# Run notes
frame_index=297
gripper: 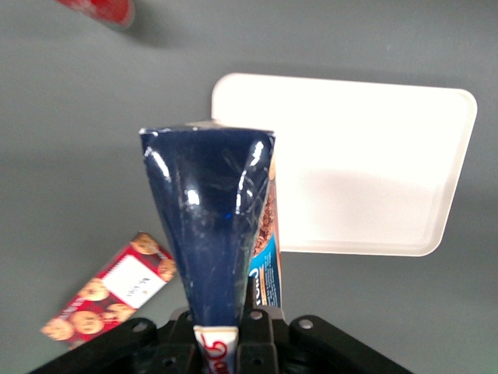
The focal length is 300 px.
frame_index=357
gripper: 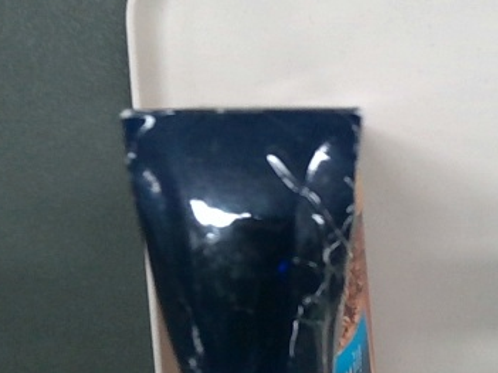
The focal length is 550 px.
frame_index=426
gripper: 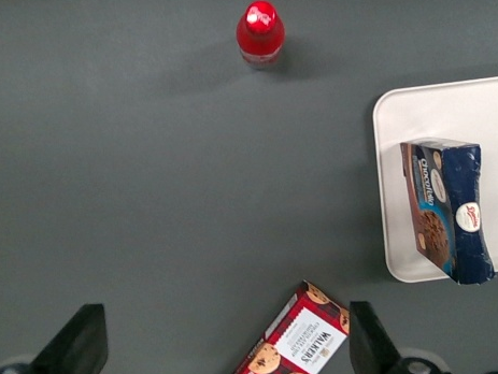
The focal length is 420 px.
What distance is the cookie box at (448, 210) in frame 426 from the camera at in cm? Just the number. 36.8
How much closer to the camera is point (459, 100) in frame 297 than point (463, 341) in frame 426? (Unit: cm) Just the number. 23.2
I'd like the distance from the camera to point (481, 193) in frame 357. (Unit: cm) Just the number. 20.4
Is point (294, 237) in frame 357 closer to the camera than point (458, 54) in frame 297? Yes
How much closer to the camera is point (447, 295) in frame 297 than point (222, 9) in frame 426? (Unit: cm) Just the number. 8.5
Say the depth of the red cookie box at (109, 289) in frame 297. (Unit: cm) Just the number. 35.8
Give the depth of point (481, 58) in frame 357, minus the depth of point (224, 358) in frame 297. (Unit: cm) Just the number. 10.8
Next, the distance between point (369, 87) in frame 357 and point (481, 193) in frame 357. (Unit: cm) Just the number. 6.0
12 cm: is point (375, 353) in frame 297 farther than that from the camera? No
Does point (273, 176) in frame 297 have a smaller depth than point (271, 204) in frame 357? No
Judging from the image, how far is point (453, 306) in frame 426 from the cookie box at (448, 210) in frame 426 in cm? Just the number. 22.4
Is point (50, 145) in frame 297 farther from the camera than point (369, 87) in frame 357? Yes
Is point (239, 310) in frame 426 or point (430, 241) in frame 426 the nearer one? point (430, 241) in frame 426
